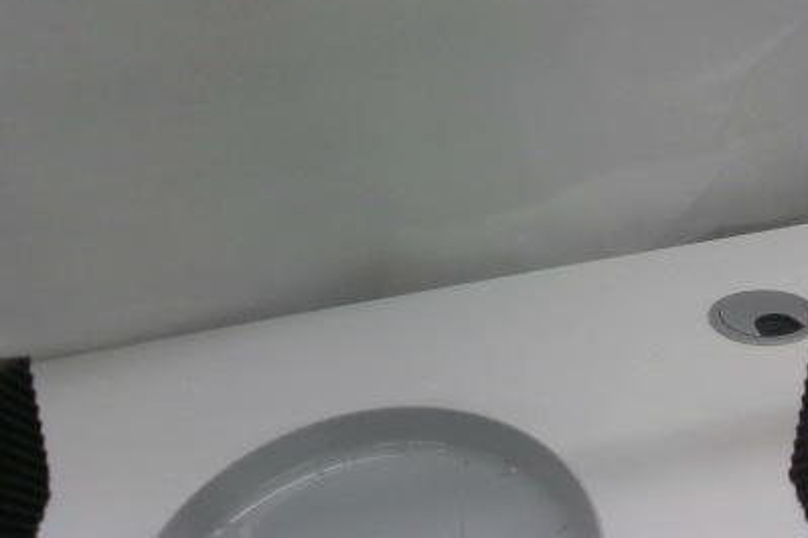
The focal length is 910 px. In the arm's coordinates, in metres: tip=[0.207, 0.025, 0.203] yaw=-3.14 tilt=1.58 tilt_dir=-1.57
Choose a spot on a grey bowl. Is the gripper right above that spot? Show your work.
Grey bowl: at (389, 488)
Where the gripper would land: below the picture
Gap right in the picture ≈ -0.031 m
Gap up in the picture ≈ 0.243 m
Picture right, in the arm's axes = (cos(yaw), sin(yaw)) = (cos(-3.14), sin(-3.14)) = (-1.000, -0.002)
Picture up, in the arm's axes = (-sin(yaw), cos(yaw)) = (0.002, -1.000)
Move = gap right × picture right + gap up × picture up = -0.031 × (-1.000, -0.002) + 0.243 × (0.002, -1.000) = (0.031, -0.243) m
New position = tip + move = (0.207, 0.025) + (0.031, -0.243) = (0.238, -0.218) m
Distance to move = √(0.031² + (-0.243)²) = 0.245 m
Lined up (within 0.02 m)? 0.245 ≥ 0.02, so no
